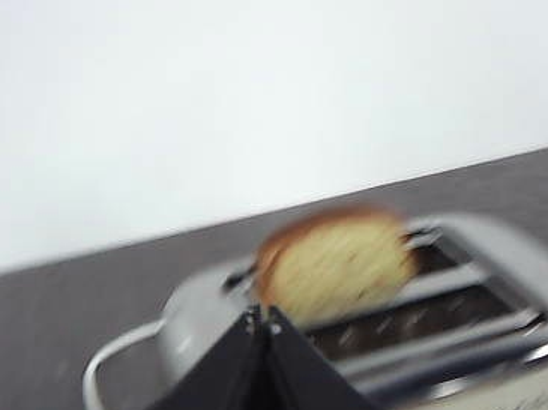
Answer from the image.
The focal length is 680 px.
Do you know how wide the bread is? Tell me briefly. Close to 6.3 centimeters.
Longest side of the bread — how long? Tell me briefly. Maybe 10.1 centimeters.
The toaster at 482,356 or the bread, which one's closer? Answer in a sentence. That would be the toaster.
